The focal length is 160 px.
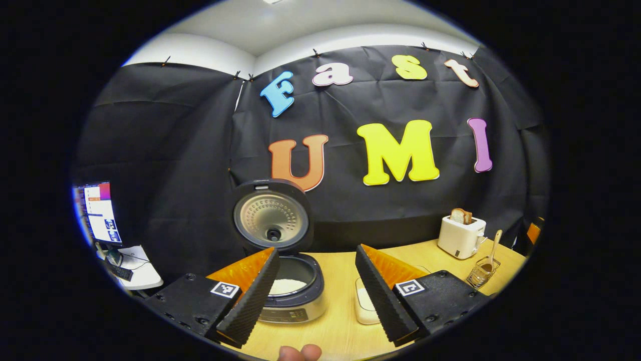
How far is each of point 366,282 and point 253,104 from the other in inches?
45.36

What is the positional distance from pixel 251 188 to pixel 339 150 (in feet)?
1.489

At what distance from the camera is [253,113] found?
878 millimetres

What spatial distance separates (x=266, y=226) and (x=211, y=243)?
1.954ft

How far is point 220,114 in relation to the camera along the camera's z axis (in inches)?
30.81

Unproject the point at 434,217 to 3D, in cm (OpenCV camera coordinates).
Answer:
(48.9, 17.2, 53.0)

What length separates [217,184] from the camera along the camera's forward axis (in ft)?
2.515

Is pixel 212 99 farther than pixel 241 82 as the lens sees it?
No

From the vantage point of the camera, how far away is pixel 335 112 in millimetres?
690

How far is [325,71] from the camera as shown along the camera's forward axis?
701 mm

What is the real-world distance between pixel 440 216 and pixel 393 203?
0.780 feet

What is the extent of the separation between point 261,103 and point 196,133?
46.7cm

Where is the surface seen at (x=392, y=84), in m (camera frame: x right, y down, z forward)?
(0.350, -0.530, 0.566)

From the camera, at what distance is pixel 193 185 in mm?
639

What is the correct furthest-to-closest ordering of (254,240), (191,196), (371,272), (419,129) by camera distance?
(191,196), (419,129), (254,240), (371,272)

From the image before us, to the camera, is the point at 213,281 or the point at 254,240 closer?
the point at 213,281

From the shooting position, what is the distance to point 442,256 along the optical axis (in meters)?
0.410

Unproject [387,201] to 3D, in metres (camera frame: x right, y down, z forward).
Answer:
(0.276, 0.088, 0.600)

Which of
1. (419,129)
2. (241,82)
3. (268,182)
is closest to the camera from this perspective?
(268,182)

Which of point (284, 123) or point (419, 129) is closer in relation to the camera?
point (419, 129)

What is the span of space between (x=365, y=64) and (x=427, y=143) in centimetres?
58.5

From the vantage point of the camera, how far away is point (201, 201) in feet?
2.207

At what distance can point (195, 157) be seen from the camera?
0.657 m
